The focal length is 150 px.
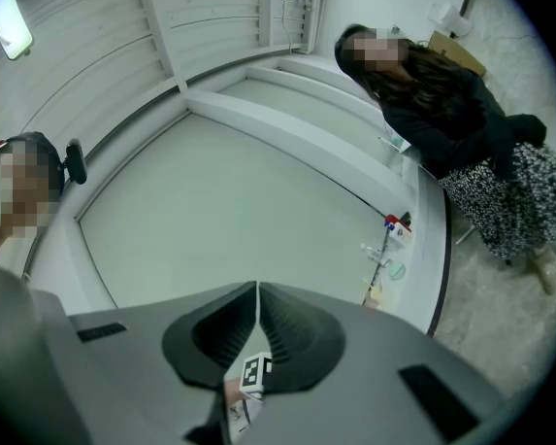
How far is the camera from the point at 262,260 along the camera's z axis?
2.413 feet

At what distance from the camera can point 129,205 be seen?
0.73 m

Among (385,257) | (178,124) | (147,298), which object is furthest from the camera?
(178,124)

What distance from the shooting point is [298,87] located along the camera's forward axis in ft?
4.27

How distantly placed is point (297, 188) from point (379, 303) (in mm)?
810

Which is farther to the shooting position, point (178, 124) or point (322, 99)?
point (322, 99)

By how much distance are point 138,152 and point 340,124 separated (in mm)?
1874

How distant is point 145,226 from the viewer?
0.70 meters

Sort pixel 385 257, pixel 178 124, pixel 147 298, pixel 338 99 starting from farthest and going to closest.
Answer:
pixel 338 99
pixel 178 124
pixel 385 257
pixel 147 298

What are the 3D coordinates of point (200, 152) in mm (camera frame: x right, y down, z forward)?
(-579, -532, 943)

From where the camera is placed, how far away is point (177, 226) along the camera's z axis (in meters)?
0.73

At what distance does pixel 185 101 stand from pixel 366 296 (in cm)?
214.7

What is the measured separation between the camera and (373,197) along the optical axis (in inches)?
35.16

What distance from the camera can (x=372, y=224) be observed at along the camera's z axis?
89.6 cm

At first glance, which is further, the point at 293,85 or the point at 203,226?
the point at 293,85

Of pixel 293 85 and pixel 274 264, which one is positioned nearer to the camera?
pixel 274 264

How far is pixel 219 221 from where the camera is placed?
0.78 m

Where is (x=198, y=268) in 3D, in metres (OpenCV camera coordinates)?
(-0.402, 0.244, 0.676)

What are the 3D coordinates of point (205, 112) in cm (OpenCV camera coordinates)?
(-64.8, -101.6, 104.0)

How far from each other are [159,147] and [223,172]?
727 millimetres

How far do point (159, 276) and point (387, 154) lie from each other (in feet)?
6.34

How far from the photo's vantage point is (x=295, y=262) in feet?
2.47

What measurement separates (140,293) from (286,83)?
91.72 inches
